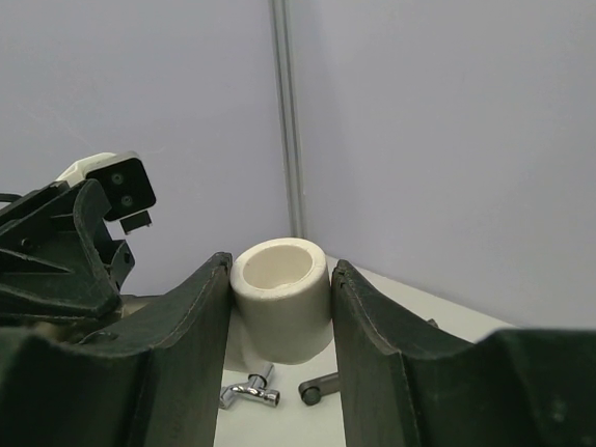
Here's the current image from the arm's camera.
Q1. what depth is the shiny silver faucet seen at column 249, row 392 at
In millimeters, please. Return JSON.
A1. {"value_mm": 529}

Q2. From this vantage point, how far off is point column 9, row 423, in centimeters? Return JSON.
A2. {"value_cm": 3.3}

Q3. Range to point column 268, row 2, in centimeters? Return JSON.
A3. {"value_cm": 81.7}

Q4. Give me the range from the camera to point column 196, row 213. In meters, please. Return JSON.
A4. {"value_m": 0.813}

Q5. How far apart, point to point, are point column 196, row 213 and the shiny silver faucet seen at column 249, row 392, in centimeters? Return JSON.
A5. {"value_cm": 39.8}

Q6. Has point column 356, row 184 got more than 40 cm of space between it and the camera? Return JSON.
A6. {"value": true}

